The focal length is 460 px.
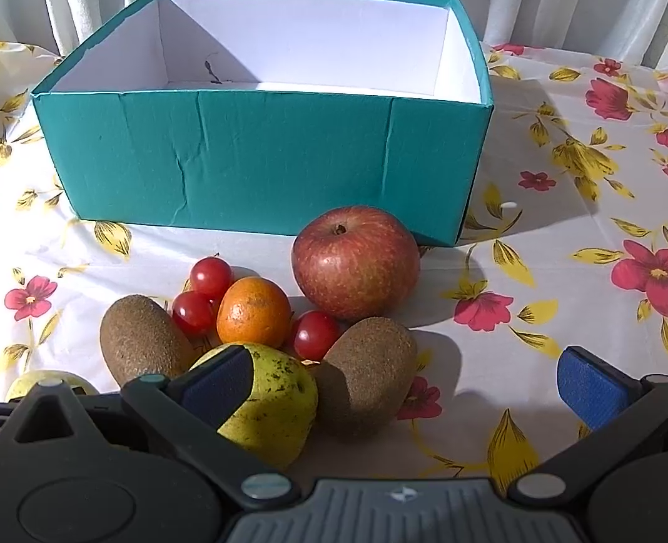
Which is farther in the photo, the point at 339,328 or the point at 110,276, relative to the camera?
the point at 110,276

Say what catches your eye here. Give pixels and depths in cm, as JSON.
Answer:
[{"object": "teal box", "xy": [261, 168], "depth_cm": 26.5}]

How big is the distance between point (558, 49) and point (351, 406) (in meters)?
0.550

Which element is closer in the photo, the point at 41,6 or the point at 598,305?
the point at 598,305

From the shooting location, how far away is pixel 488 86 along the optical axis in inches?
9.21

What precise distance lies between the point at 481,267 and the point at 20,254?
334 millimetres

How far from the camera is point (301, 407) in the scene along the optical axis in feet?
0.603

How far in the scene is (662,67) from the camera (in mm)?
523

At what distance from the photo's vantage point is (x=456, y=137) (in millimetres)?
237

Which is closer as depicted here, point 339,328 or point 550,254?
point 339,328

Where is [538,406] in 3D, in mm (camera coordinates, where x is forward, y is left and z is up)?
(231, -109, -76)

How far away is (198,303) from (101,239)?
0.370ft

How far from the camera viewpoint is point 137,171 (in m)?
0.274

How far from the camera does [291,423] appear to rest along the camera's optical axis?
18.1 centimetres

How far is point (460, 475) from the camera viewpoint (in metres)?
0.209

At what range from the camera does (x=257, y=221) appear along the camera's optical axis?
30.1 cm

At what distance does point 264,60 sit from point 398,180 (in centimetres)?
24.0

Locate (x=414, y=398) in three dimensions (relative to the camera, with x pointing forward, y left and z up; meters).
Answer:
(0.237, -0.041, -0.067)
